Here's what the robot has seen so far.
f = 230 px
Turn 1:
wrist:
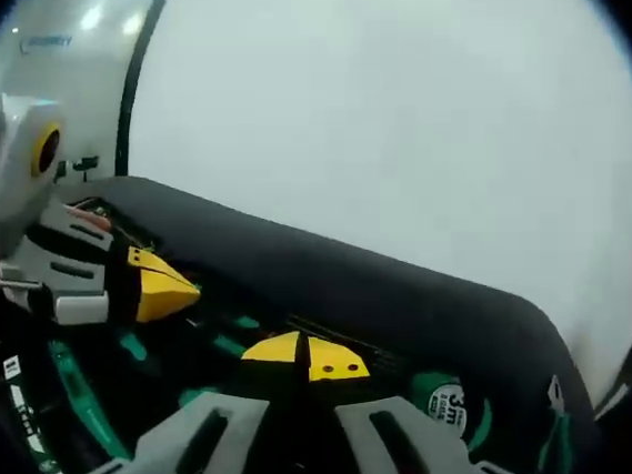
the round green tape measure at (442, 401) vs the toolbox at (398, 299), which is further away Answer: the toolbox
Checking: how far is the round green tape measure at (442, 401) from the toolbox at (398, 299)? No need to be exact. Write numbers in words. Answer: fourteen centimetres
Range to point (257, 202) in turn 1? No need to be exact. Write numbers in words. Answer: forty-four centimetres
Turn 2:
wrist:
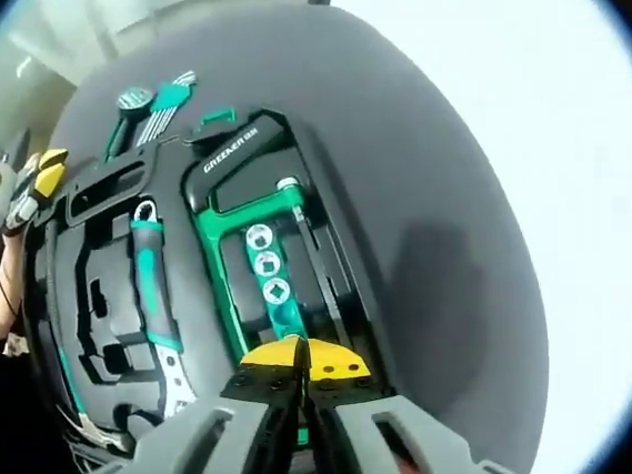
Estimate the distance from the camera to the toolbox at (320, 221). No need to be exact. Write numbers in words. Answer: sixteen centimetres
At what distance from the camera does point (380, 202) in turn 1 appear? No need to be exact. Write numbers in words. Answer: thirty-five centimetres
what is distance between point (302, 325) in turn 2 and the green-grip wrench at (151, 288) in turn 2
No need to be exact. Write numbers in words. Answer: ten centimetres
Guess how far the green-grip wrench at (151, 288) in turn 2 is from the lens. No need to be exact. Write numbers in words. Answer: thirteen centimetres
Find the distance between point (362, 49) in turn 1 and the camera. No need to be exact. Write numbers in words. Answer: twenty-eight centimetres
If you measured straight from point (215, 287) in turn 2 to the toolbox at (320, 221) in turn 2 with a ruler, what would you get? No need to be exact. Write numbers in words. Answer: eight centimetres
